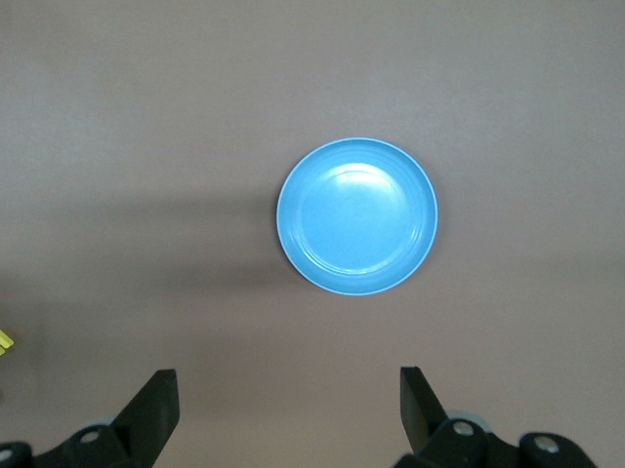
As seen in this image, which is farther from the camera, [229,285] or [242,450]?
[242,450]

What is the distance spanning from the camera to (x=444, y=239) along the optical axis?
1.608ft

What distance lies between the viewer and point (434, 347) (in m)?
0.52

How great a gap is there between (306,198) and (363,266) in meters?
0.12

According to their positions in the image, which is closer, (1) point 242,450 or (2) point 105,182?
(2) point 105,182

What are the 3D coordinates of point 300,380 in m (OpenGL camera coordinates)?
(-0.020, -0.207, -0.536)

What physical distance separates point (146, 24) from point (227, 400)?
511 millimetres

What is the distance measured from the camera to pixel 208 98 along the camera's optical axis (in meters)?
0.47

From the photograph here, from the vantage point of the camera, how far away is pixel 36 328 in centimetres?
53.6

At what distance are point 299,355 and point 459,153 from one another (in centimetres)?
34.3

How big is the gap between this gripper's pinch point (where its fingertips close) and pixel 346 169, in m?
0.34

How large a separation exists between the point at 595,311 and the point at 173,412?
1.837 feet

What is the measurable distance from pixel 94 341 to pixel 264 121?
394 mm

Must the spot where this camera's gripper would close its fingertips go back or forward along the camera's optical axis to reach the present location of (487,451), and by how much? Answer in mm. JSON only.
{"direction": "back", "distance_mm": 67}

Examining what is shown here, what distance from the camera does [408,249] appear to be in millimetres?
480

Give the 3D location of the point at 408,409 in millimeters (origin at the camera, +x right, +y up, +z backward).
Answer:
(34, -64, -137)

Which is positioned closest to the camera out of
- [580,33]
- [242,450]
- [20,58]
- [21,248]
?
[580,33]

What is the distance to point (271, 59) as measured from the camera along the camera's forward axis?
456mm

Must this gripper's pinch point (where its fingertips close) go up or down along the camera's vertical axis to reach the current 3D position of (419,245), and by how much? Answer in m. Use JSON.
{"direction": "up", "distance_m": 0.048}

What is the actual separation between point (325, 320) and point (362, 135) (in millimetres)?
250

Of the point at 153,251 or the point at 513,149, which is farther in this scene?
the point at 153,251

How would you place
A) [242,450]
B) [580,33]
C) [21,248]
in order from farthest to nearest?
[242,450]
[21,248]
[580,33]

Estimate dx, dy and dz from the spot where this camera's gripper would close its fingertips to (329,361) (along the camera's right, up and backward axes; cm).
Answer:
(3.2, -11.7, -36.5)

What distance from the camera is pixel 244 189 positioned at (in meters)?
0.49

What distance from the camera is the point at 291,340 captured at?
1.721 ft

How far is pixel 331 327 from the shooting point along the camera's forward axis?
0.52m

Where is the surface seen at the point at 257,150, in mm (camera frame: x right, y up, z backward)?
(-72, 107, -477)
